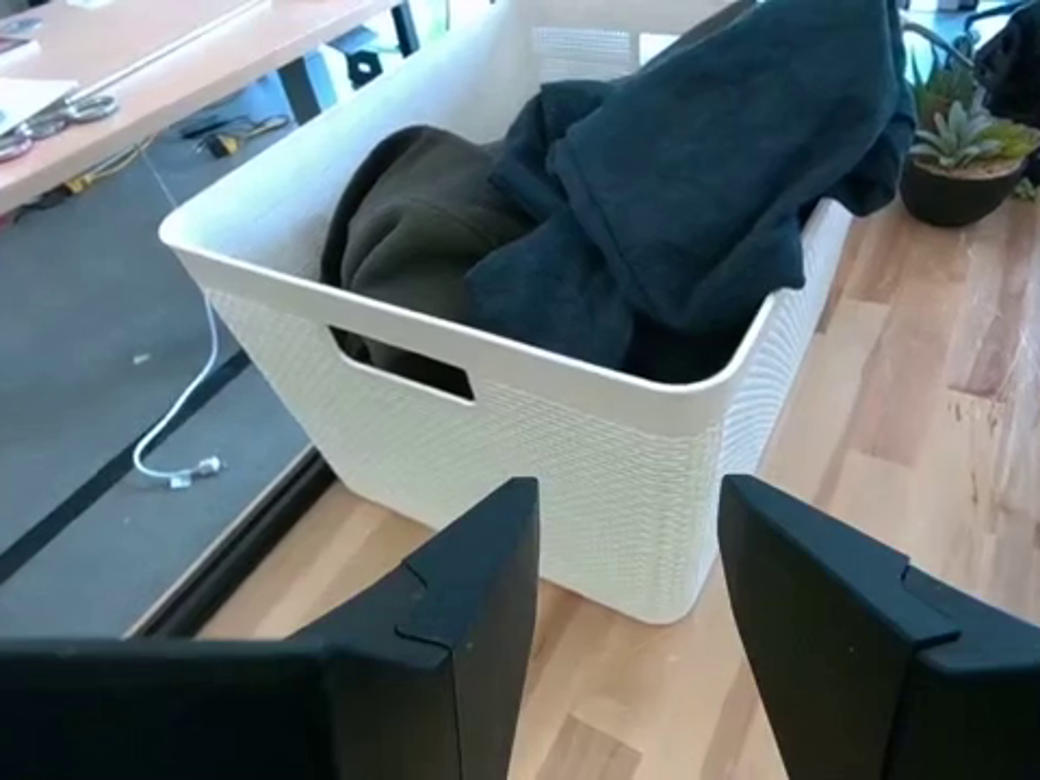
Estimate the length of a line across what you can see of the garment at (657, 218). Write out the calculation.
Physical size ≈ 19.8 cm
Opposite edges: (468, 290), (912, 122)
Size in pixels = √((912 − 468)² + (290 − 122)²) = 475 px
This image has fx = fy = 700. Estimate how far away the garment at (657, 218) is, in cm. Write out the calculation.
Depth = focal length × physical size / size in pixels = 700 × 19.8 / 475 = 29.2 cm
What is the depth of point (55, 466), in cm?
162.7
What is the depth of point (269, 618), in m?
0.433
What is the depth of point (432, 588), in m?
0.070
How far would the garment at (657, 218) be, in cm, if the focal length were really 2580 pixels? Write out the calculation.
Depth = focal length × physical size / size in pixels = 2580 × 19.8 / 475 = 107.5 cm
